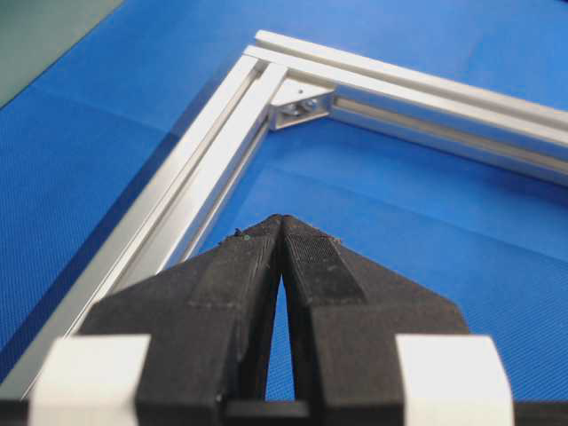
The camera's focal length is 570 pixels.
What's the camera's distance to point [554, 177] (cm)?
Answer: 32.4 cm
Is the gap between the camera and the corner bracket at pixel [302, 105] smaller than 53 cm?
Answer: yep
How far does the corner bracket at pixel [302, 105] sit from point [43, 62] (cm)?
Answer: 17.3 cm
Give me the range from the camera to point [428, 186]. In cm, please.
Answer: 31.6 cm
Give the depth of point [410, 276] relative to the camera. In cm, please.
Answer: 27.5 cm
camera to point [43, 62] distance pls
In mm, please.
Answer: 365 mm
